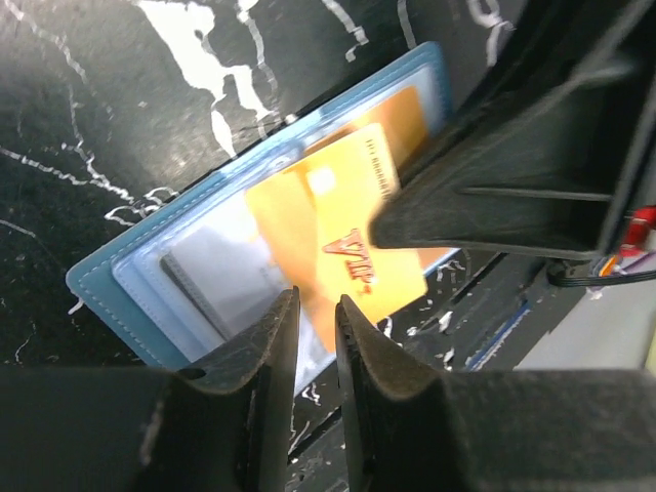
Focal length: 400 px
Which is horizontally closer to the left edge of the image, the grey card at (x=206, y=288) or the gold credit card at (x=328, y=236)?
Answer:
the grey card
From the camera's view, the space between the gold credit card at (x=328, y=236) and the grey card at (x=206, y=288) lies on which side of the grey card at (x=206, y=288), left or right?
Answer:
right
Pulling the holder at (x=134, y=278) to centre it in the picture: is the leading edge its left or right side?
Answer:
right
